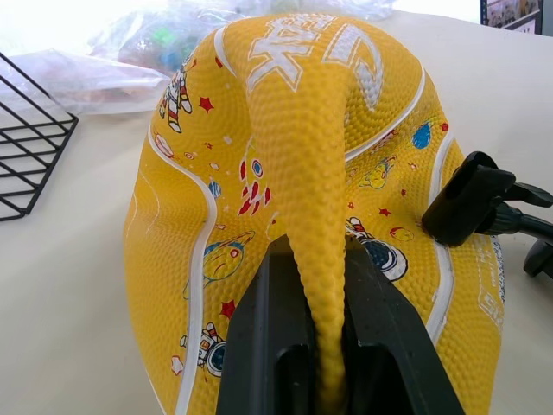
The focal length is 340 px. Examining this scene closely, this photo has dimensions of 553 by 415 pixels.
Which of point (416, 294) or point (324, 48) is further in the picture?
point (416, 294)

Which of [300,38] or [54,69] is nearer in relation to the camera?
[300,38]

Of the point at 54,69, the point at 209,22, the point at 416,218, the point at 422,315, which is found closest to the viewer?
the point at 422,315

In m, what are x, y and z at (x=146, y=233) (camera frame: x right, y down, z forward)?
(-0.055, 0.011, 0.144)

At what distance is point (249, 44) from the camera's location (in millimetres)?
84

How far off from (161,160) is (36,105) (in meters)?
0.291

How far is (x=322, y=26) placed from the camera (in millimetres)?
86

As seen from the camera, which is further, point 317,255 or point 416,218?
point 416,218

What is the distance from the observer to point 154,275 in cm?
12.5

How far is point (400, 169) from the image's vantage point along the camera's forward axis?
0.446 feet

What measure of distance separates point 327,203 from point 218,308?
0.179ft

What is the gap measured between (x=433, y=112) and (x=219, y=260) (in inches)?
4.31

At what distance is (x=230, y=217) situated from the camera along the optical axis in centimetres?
12.4

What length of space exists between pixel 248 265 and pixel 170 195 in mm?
60

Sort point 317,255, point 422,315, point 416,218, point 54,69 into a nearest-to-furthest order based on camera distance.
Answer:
point 317,255
point 422,315
point 416,218
point 54,69

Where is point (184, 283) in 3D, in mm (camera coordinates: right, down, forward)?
(-30, 24, 111)

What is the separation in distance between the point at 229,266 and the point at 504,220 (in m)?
0.102

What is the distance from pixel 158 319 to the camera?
0.112 meters

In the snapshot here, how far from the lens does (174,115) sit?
126 mm

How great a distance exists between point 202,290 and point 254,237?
23 millimetres

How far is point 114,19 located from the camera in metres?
0.483

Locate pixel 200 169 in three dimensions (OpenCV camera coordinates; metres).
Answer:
(-0.031, -0.015, 0.137)

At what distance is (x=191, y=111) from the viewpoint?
0.392 feet
